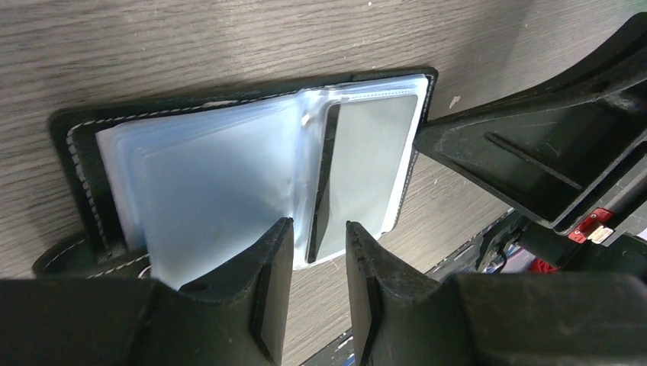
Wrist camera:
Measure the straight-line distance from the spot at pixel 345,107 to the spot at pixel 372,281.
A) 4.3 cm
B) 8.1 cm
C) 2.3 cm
B)
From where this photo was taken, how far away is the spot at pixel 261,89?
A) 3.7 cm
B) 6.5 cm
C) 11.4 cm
C)
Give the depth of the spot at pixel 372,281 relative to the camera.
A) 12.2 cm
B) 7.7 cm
B)
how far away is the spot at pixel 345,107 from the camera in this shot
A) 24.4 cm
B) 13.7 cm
B)
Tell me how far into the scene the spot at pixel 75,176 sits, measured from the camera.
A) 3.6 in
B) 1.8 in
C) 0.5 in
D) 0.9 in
A)
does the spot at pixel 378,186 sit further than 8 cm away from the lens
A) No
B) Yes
B)
